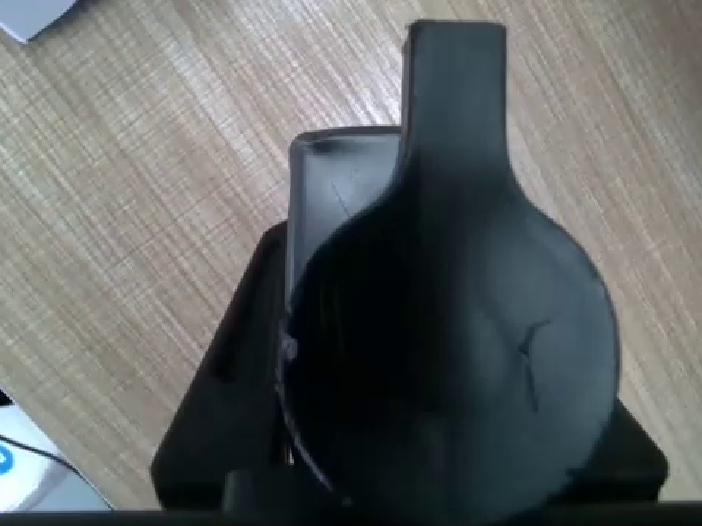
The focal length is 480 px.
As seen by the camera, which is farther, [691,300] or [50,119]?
[691,300]

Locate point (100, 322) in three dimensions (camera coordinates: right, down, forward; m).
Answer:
(-0.091, 0.021, 0.169)

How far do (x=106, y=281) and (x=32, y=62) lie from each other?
0.077 m

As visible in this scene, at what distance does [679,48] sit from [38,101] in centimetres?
23.1

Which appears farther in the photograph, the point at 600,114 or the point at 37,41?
the point at 600,114

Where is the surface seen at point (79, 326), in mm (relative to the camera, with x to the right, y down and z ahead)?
(-98, 23, 168)

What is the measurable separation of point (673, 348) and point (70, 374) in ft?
0.780

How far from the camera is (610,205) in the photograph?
0.618 feet

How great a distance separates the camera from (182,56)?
15.9 cm

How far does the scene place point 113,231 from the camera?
16.4 centimetres

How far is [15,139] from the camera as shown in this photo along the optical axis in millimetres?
155

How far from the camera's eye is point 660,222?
0.192 meters

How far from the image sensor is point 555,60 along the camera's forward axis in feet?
0.582

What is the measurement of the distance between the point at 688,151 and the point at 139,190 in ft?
0.677

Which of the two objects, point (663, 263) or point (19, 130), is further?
point (663, 263)

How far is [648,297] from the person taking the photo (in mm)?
197

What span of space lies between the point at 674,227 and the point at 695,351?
0.054m

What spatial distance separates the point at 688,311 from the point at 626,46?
10.8 centimetres

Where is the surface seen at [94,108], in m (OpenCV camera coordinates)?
(-0.087, -0.053, 0.158)

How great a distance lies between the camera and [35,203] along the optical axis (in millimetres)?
159

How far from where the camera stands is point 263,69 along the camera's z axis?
0.537ft
